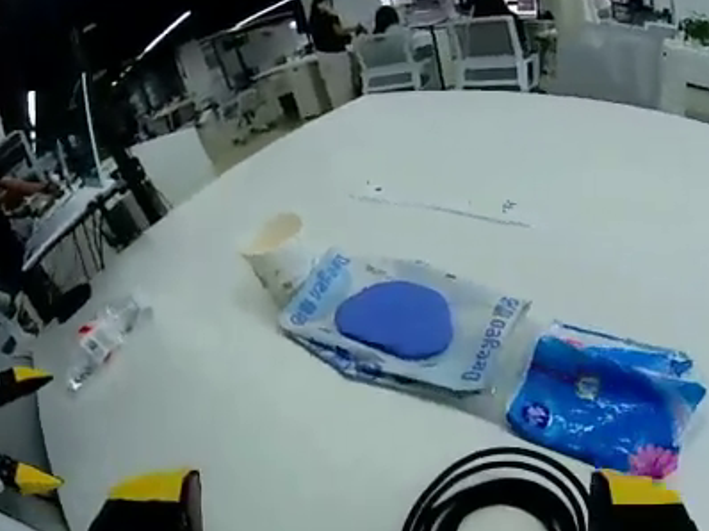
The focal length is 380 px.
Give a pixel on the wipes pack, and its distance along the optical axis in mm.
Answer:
(403, 321), 312 mm

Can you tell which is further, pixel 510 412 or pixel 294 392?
pixel 294 392

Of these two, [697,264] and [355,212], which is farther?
[355,212]

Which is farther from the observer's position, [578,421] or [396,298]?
[396,298]

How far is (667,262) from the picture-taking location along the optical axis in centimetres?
28.7

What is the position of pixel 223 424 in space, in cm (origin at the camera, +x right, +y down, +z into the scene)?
(-11.9, 13.7, 29.6)

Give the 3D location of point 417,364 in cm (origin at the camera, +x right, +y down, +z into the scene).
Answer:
(4.8, 7.5, 27.5)

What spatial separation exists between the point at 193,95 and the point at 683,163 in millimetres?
5668

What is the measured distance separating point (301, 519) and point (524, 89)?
104.43 inches

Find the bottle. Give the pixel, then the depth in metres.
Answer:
[95,341], 0.403 metres

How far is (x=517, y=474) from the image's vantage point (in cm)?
19.6

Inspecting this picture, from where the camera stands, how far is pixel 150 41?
4153 millimetres

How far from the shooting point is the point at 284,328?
1.163 feet

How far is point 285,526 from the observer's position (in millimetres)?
211

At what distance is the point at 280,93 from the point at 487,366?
203.47 inches

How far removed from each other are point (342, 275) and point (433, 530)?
25.8 centimetres

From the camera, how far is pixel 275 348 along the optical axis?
1.166ft

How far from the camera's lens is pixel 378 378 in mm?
284

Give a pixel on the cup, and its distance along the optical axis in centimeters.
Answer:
(275, 255), 34.2 centimeters

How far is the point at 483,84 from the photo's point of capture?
2303 mm

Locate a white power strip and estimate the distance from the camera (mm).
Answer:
(435,205), 478 mm

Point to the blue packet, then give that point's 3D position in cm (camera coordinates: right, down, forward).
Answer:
[603,396], at (16.8, 8.6, 20.3)
